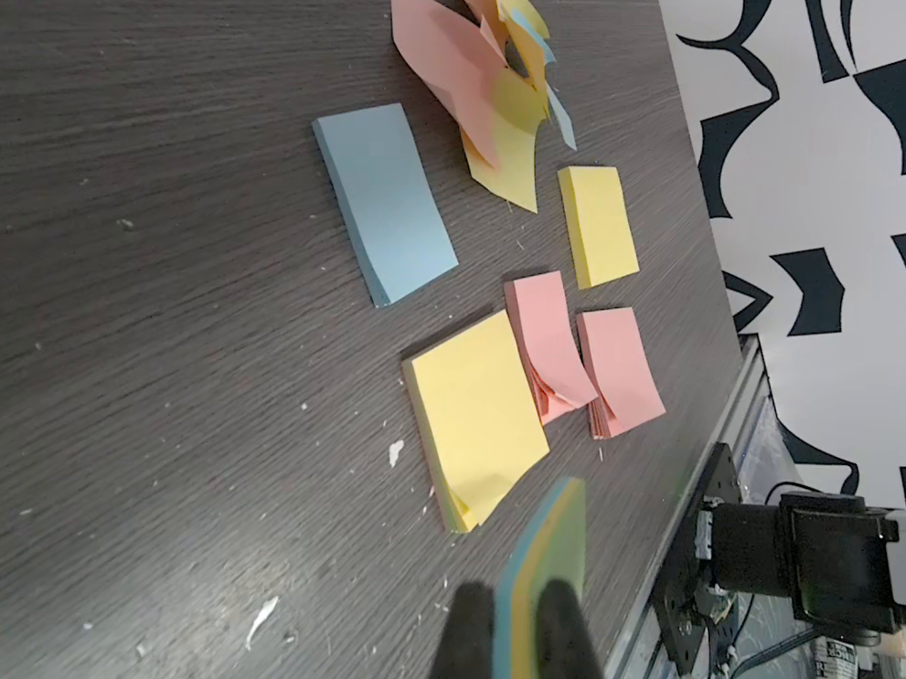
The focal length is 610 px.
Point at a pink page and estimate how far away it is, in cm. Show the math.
Location: (556, 373)
Edges: (527, 277), (570, 411)
Size in pixels = sqrt((570 - 527)^2 + (411 - 277)^2) = 141 px
Physical size ≈ 7.6 cm
Distance from the camera = focal length * physical size / size in pixels = 610 * 7.6 / 141 = 32.9 cm
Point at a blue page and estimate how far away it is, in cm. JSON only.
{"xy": [398, 232], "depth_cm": 27.0}
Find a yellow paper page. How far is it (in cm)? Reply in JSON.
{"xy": [605, 259], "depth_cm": 43.1}
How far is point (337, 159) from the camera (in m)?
0.249
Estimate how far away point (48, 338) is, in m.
0.163
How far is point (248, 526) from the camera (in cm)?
20.1
